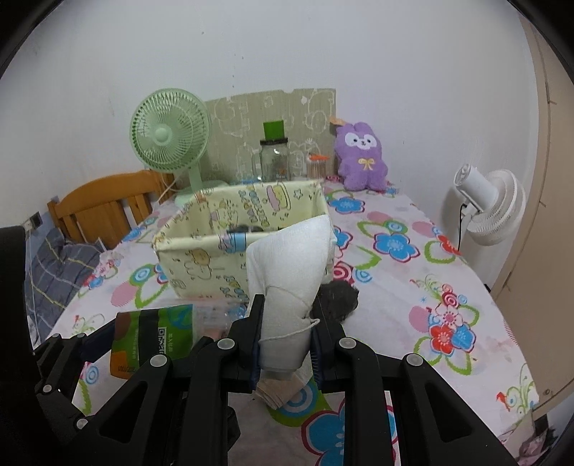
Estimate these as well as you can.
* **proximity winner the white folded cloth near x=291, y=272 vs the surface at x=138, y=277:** white folded cloth near x=291, y=272
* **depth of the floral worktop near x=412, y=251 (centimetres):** 31.4
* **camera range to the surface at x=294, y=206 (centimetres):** 33.5
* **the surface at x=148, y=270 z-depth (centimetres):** 33.0
